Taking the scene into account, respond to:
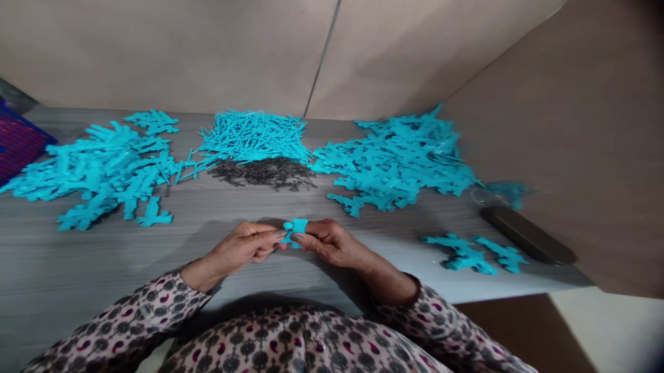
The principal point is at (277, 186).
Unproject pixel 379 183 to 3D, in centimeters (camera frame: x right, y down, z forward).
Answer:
(22.6, -0.8, 35.8)

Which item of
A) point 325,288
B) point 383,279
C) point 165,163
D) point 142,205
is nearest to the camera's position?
point 383,279

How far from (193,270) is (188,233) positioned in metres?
0.11

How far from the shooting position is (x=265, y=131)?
43.3 cm

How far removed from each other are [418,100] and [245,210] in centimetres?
65.7

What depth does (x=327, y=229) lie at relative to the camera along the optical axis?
0.21 metres

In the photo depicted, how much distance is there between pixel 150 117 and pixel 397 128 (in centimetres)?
74.9

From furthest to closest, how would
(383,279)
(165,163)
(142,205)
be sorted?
(165,163), (142,205), (383,279)

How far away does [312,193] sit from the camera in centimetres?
36.4

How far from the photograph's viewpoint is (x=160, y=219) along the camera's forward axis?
305 millimetres

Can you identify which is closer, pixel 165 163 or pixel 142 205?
pixel 142 205

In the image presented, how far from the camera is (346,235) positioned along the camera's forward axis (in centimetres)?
21.0

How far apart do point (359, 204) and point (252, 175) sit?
25.2cm

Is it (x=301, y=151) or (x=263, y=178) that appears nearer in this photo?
(x=263, y=178)

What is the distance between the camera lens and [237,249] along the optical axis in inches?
7.67

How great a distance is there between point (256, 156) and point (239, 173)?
73 millimetres

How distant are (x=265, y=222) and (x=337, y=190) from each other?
188mm

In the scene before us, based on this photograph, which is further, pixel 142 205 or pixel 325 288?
pixel 142 205

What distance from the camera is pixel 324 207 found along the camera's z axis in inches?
13.54

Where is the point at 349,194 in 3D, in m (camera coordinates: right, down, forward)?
(0.166, 0.025, 0.367)

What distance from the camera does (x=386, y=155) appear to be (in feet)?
1.41

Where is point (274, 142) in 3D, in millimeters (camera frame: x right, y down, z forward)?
(-6, -154, 429)

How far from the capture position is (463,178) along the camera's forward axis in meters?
0.41
